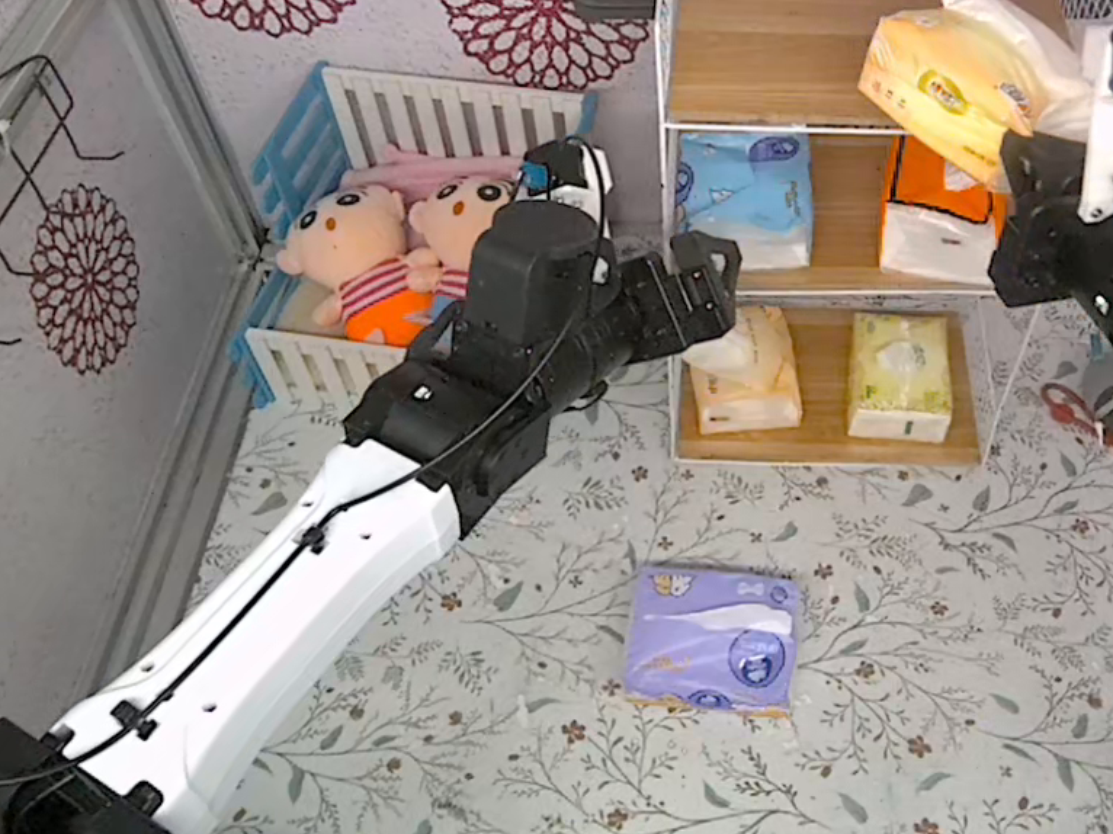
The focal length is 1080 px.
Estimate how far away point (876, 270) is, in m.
0.858
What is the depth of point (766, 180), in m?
0.856
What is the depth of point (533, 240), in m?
0.555
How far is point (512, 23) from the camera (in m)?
1.085
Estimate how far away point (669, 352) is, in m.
0.671
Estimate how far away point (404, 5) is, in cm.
106.3
